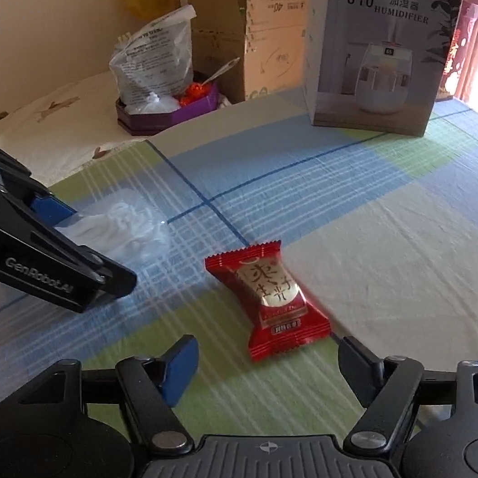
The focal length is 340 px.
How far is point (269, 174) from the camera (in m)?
0.288
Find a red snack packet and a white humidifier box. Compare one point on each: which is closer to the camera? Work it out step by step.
Red snack packet: at (287, 322), depth ≈ 17.9 cm
White humidifier box: at (383, 77), depth ≈ 29.4 cm
Depths: 17.9 < 29.4
Closer to the camera: red snack packet
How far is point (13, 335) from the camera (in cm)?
17.6
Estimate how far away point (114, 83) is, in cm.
115.5
